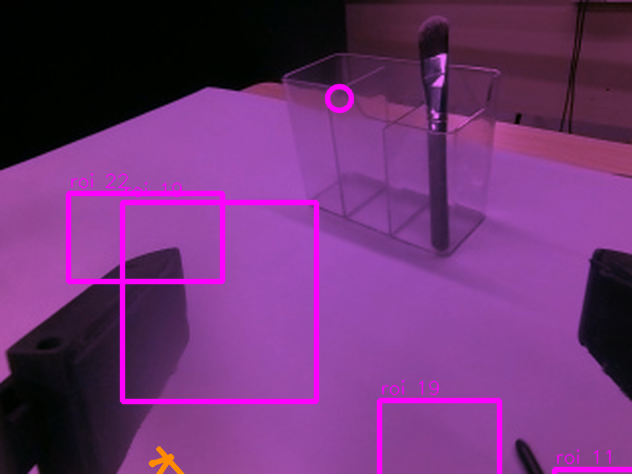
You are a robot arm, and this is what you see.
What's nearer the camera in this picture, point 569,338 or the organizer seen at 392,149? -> Point 569,338
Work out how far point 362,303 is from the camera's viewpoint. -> About 24.7 centimetres
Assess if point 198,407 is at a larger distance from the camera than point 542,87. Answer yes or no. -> No
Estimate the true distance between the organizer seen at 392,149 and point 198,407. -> About 17.0 centimetres
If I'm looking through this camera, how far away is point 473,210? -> About 26.8 centimetres
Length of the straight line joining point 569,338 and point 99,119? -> About 88.5 centimetres
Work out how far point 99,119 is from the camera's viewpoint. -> About 84.9 centimetres
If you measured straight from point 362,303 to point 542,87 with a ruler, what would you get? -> About 133.7 centimetres
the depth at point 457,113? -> About 25.6 centimetres
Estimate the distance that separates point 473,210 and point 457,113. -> About 6.1 centimetres
